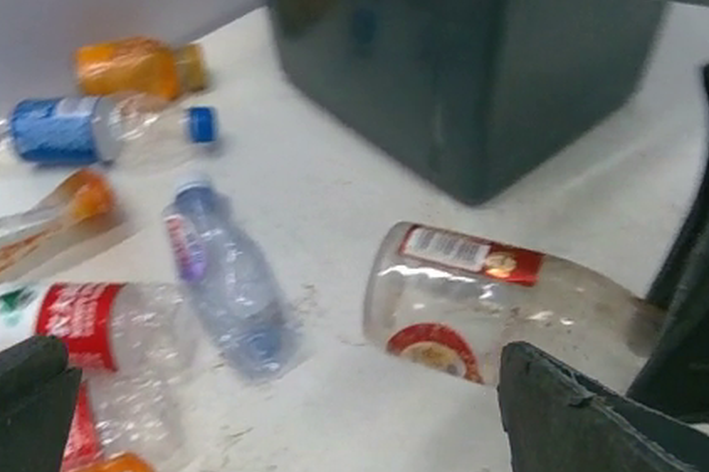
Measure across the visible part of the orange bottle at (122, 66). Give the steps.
Physical size ≈ 12.0 cm
Opposite edges: (74, 62), (208, 73)
Size in the image = sqrt((208 - 74)^2 + (73 - 62)^2) = 134 px
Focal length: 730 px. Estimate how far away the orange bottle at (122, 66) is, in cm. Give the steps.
Distance = focal length * physical size / size in the image = 730 * 12.0 / 134 = 65.4 cm
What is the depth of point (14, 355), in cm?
12.8
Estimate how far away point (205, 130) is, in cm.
61.2
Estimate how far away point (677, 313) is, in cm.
24.2
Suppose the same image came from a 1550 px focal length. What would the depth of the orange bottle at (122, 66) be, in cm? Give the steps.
Distance = focal length * physical size / size in the image = 1550 * 12.0 / 134 = 138.8 cm
